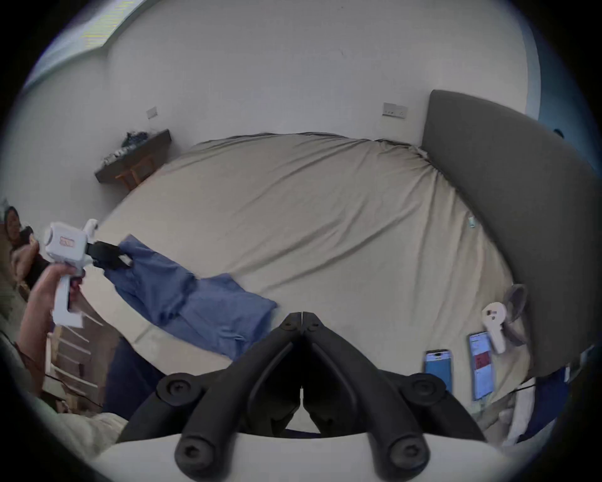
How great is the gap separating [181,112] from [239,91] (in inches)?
24.82

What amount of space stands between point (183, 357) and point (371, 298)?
1.373 feet

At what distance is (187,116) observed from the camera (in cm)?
113.0

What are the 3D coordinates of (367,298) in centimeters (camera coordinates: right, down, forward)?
(14.1, 12.0, 34.7)

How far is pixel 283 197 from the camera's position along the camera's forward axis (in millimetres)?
608

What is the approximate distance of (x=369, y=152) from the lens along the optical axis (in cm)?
91.6

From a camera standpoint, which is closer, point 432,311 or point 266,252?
point 432,311

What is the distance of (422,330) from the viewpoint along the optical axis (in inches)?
11.12

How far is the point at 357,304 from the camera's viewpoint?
13.39 inches

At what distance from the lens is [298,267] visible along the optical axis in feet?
1.345

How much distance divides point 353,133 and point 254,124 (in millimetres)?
766

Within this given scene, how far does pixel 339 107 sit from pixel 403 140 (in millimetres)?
536

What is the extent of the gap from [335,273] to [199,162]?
107.4cm

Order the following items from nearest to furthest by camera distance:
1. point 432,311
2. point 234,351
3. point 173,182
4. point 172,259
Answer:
point 234,351, point 432,311, point 172,259, point 173,182

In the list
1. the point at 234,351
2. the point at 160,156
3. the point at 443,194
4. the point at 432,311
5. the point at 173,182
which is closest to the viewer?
the point at 234,351

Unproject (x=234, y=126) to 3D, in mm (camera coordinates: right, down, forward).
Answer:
(-542, -945, 1205)

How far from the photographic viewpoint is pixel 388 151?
37.47 inches

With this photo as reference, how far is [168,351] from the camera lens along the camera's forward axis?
0.268 m

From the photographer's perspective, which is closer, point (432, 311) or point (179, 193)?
point (432, 311)

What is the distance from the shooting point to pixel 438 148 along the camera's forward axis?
30.86 inches

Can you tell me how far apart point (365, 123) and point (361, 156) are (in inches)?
17.74

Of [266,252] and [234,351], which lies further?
[266,252]

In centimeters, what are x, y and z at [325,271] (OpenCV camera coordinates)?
(5.6, 6.8, 40.0)
